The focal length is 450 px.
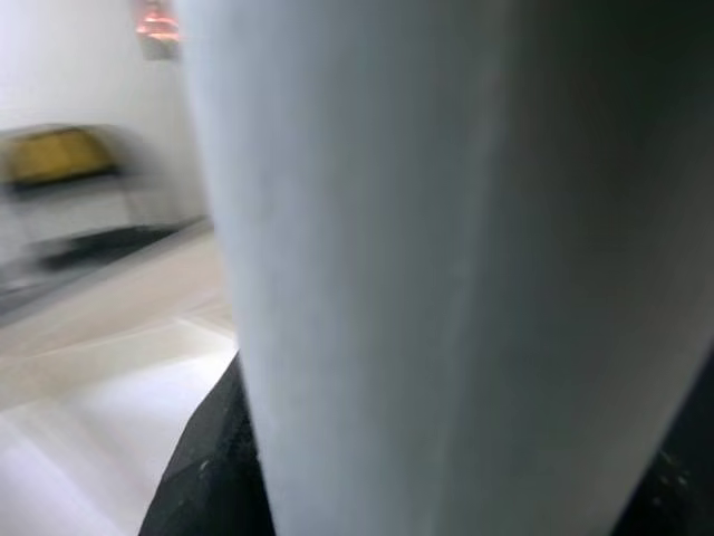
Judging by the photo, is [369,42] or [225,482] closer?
[369,42]

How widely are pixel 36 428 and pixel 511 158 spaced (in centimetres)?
30.3

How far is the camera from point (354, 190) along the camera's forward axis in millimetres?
46

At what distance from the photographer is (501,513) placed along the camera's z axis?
60mm

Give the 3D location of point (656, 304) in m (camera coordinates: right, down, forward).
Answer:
(0.034, 0.004, 0.051)

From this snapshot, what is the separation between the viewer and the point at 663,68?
0.040 meters

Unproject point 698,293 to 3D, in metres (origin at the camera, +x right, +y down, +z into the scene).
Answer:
(0.040, 0.003, 0.053)

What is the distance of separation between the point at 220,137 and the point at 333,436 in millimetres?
40

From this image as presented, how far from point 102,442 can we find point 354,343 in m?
0.261

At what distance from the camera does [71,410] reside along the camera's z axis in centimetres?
27.1

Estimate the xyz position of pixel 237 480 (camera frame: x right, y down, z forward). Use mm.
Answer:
(-17, 30, 63)

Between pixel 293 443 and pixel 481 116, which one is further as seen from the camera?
pixel 293 443

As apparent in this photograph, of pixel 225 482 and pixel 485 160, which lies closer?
pixel 485 160

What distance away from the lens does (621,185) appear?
0.044 m

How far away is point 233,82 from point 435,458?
2.00 inches

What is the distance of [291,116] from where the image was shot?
0.156ft

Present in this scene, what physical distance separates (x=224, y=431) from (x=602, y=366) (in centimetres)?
5.2

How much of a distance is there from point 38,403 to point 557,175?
325mm

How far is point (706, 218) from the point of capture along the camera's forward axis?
4.8 centimetres

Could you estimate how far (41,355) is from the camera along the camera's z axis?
295 mm

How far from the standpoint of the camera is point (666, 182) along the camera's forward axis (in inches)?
1.75
